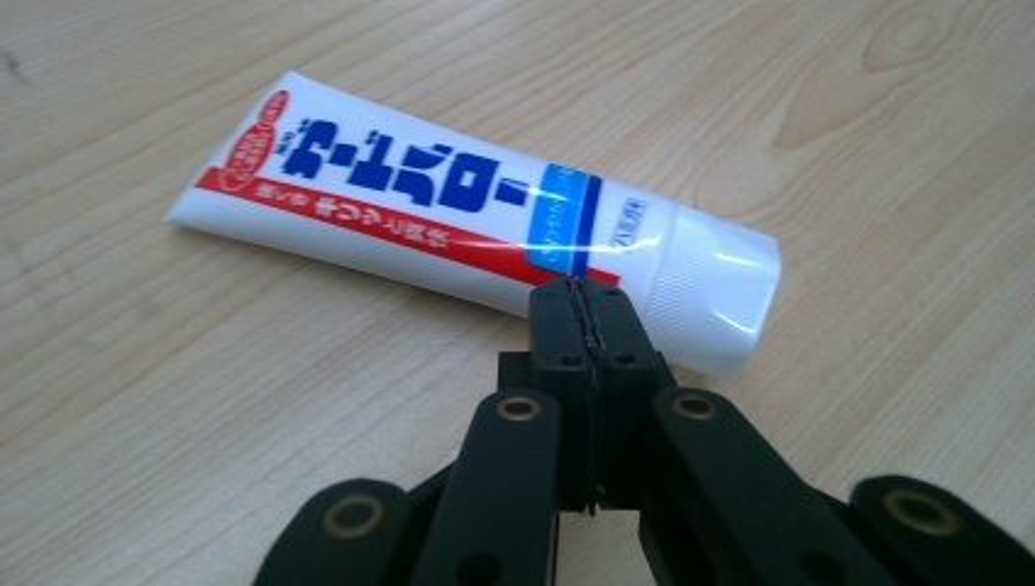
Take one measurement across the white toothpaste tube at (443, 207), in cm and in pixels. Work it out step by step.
Real size ≈ 14.6 cm
Opposite edges: (225, 146), (770, 300)
Size in the image = √((770 - 225)² + (300 - 146)²) = 566 px
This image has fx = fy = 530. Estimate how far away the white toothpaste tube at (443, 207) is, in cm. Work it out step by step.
Distance = focal length × real size / size in the image = 530 × 14.6 / 566 = 13.7 cm
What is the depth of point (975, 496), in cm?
13.8
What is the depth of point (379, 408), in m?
0.135
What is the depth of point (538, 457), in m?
0.062
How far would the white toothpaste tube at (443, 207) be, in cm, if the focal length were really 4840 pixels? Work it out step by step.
Distance = focal length × real size / size in the image = 4840 × 14.6 / 566 = 124.8 cm
